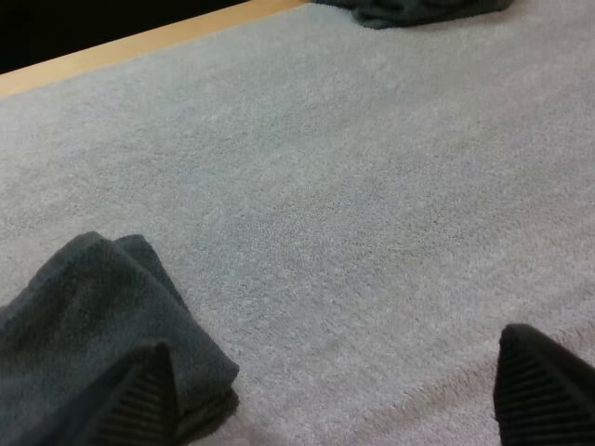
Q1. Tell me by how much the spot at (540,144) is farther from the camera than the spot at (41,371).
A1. Just about 14.7 centimetres.

